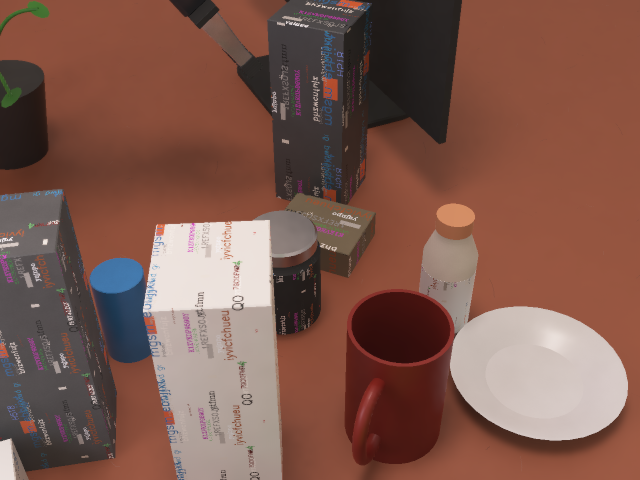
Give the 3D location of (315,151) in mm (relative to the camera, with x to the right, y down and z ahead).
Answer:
(-5, -89, 792)

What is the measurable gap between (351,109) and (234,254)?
1.142 ft

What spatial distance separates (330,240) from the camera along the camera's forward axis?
74.9 cm

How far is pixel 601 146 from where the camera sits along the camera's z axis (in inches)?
36.50

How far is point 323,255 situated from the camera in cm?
74.7

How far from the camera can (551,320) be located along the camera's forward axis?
0.69 meters

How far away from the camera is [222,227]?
0.48m

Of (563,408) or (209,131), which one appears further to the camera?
(209,131)

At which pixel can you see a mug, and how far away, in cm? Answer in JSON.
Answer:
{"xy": [396, 385], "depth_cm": 53.6}

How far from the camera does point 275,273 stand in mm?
645

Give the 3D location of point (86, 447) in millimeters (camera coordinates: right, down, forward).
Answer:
(-173, 154, 584)

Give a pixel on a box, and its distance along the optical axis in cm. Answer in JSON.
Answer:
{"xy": [320, 97], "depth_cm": 75.0}

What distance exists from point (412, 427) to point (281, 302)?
0.16m

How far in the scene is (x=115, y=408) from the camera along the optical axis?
0.63 meters

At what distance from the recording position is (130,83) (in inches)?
41.30

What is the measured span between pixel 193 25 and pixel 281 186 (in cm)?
46.3

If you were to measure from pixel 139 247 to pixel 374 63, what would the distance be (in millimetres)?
321

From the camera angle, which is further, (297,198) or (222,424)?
(297,198)

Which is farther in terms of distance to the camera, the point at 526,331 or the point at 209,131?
the point at 209,131
